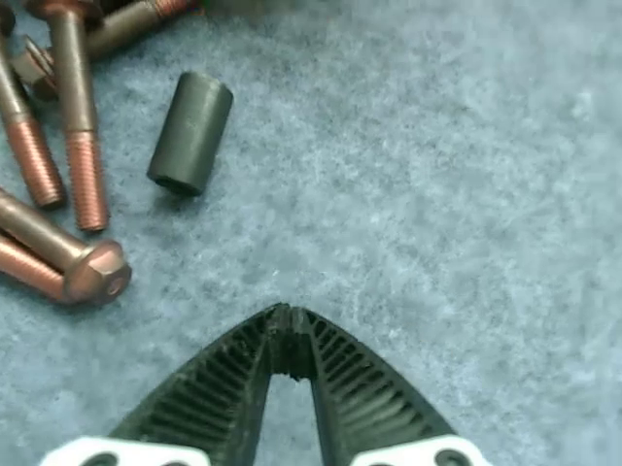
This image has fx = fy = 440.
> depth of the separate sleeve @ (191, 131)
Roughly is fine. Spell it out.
thirteen centimetres
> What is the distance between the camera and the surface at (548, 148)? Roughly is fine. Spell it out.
fifteen centimetres
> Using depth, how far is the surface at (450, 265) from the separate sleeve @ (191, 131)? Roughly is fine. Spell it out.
nine centimetres
